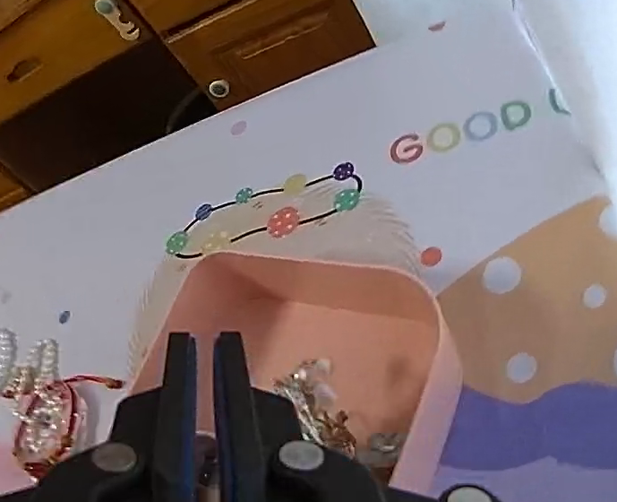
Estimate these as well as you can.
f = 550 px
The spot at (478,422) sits 8.1 in from the camera.
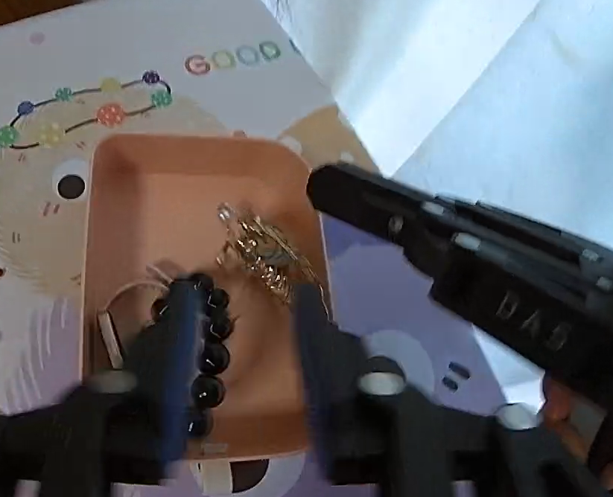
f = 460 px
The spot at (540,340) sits 3.7 in from the camera.
